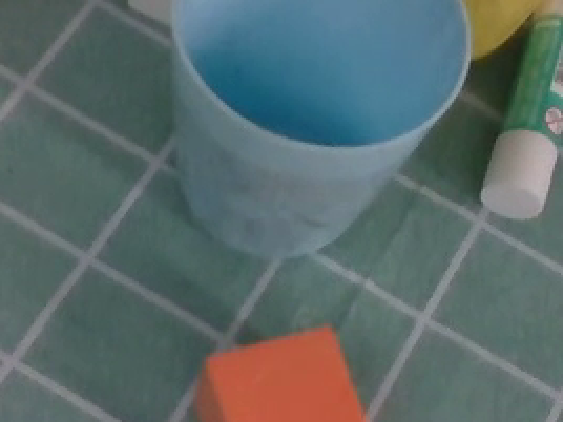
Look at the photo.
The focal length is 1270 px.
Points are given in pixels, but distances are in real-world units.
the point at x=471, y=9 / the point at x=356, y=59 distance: 4.5 centimeters
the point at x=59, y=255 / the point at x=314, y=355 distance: 9.0 centimeters
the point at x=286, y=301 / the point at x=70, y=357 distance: 6.9 centimeters
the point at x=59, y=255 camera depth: 38.3 centimeters
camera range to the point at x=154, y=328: 37.8 centimeters
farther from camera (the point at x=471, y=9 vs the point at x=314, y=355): the point at x=471, y=9
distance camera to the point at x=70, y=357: 36.9 centimeters
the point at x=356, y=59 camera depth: 38.4 centimeters
